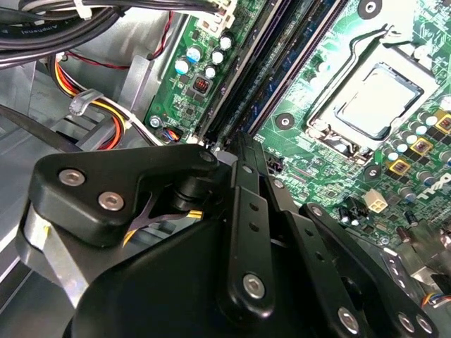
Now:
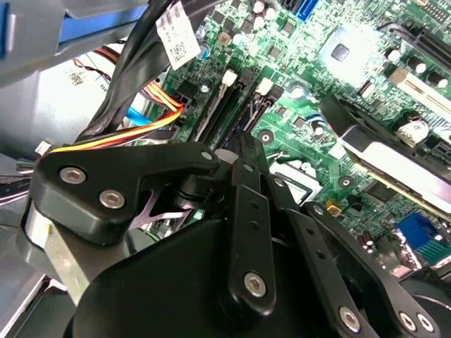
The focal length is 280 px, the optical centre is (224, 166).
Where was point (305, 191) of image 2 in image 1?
[413, 94]
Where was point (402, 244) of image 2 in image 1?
out of view
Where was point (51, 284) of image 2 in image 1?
hidden
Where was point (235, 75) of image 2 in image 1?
out of view
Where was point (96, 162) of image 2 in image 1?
on the gripper
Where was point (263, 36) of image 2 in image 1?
out of view
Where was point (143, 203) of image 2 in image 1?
on the gripper
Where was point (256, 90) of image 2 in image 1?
out of view
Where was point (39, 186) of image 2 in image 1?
on the gripper
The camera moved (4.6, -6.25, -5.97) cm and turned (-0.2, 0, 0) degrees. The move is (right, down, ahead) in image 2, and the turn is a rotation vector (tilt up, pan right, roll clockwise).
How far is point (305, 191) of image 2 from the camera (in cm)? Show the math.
In image 1: (413, 94)
Lens distortion: small
Without the rotation = (413, 94) rotated by (0.2, 0, 0) degrees = (413, 93)
Disparity in x = 413 − 305 = 108 px
Pixels from centre = 413 − 224 = 189 px
Depth = (focal length × move right − pixels from centre × move ahead) ÷ disparity = (280 × 4.6 − 189 × (-5.97)) ÷ 108 = (1288 − (-1128.33)) ÷ 108 = 2416.33 ÷ 108 = 22.4 cm
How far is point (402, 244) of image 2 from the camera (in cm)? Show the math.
In image 1: out of view, so can't triangulate
Estimated depth ≈ 24.6 cm
